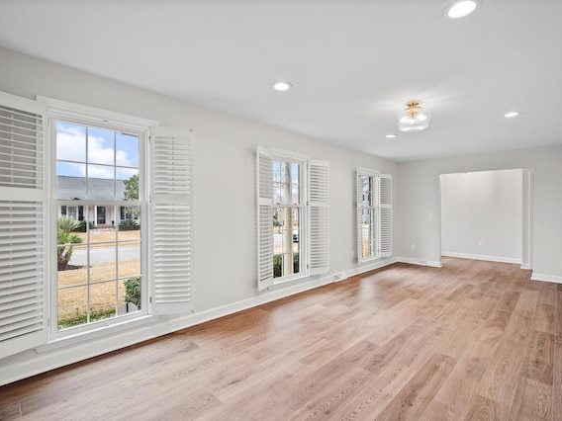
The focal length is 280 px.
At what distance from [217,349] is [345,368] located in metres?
1.16

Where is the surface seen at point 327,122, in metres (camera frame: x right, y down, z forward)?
(0.62, -1.20, 3.81)

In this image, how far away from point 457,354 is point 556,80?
2.63 meters

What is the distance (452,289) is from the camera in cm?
462

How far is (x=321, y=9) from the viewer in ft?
5.44

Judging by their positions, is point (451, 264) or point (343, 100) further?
point (451, 264)

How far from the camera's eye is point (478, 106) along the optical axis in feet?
10.4

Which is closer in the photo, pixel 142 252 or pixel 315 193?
pixel 142 252

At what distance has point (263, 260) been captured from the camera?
3.77m

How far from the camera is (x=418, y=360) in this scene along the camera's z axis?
243 centimetres

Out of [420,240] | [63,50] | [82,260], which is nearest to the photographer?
[63,50]

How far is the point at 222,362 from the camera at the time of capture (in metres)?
2.40

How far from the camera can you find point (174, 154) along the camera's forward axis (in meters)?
2.89

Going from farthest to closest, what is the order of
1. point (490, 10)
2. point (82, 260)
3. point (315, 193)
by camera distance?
point (315, 193) > point (82, 260) > point (490, 10)

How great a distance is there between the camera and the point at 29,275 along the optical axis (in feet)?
6.93

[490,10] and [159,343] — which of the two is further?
[159,343]

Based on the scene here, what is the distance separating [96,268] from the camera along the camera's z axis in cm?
261

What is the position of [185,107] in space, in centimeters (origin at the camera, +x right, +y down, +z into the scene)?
(-105, -114, 312)

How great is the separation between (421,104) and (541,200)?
12.9 ft

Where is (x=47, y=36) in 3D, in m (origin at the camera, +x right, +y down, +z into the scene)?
(-1.61, -1.20, 1.96)

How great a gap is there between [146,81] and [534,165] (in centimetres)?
652

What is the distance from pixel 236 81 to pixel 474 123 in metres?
3.25

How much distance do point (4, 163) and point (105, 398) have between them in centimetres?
183
